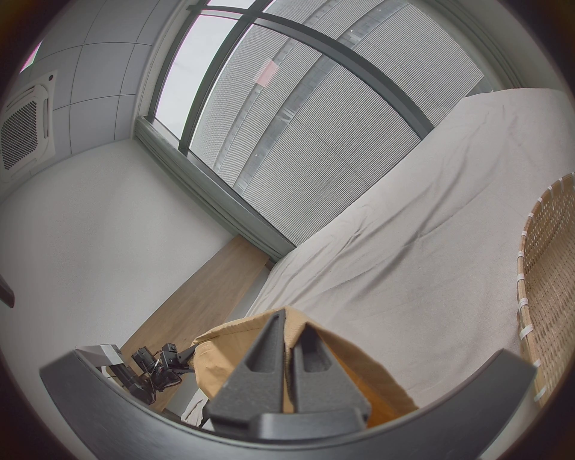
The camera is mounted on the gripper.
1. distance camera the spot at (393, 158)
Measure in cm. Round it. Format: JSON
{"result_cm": 86}
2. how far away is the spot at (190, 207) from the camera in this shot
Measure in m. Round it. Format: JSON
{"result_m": 1.41}
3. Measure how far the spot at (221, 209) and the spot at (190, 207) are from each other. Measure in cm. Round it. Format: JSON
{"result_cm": 37}
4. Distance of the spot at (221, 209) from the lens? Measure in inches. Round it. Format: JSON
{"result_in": 54}
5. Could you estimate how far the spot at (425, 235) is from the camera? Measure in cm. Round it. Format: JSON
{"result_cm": 30}
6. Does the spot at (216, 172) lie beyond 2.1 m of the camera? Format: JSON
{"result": false}
